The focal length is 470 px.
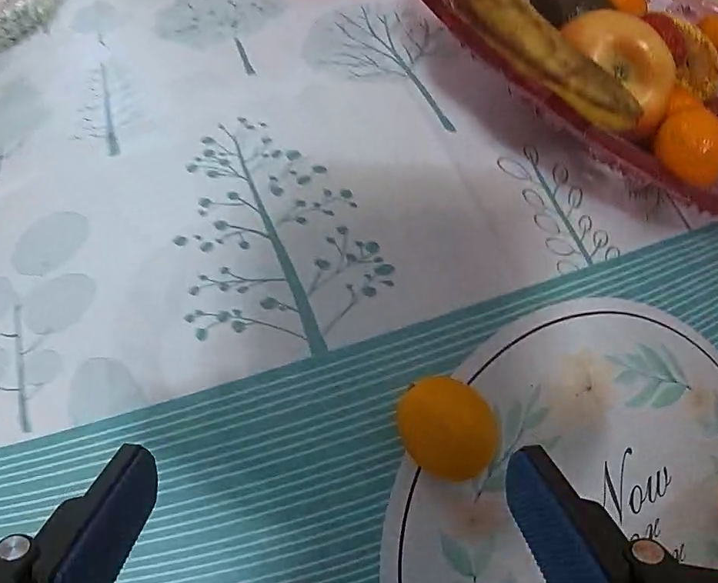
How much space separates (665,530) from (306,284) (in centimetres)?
18.5

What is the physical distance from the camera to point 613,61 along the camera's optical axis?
0.563 ft

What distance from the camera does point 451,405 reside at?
141 mm

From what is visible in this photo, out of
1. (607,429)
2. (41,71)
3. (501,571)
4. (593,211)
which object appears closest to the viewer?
(501,571)

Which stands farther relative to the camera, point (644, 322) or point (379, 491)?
point (644, 322)

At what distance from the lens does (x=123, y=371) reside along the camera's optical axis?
0.546 ft

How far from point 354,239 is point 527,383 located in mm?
90

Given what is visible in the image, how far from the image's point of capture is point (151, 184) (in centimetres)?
20.3

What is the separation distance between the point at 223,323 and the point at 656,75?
0.719 ft

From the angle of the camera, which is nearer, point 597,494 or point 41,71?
point 597,494

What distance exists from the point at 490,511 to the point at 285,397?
8.6 centimetres

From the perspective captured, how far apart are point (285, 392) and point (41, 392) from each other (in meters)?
0.10

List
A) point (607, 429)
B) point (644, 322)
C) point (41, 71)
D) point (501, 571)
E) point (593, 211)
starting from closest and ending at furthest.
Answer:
point (501, 571)
point (607, 429)
point (644, 322)
point (593, 211)
point (41, 71)

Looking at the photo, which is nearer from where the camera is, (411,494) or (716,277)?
(411,494)

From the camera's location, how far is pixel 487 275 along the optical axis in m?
0.19

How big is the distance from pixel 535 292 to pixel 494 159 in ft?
0.23

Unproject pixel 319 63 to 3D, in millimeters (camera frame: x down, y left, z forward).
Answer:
(-128, 20, 242)

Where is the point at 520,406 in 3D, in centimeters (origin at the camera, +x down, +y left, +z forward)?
(4.3, -6.2, 16.9)

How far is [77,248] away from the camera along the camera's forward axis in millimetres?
188

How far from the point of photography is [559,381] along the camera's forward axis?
174 mm

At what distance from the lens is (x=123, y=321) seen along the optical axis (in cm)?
17.5

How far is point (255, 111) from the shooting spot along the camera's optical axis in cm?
22.4

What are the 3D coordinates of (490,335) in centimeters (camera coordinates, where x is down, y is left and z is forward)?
(1.7, -5.2, 18.1)
